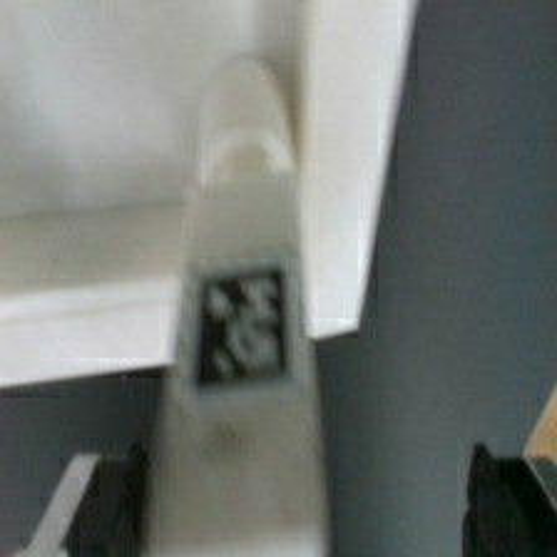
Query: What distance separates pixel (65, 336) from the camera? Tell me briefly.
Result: The depth is 5.7 inches.
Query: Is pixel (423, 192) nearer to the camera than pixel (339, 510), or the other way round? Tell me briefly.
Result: Pixel (423, 192) is nearer.
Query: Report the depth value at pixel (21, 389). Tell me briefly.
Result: 7.8 inches or so.
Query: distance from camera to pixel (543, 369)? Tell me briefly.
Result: That's 9.8 inches.
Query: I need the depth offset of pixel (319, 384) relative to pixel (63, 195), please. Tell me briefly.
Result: Looks like 3.0 inches.
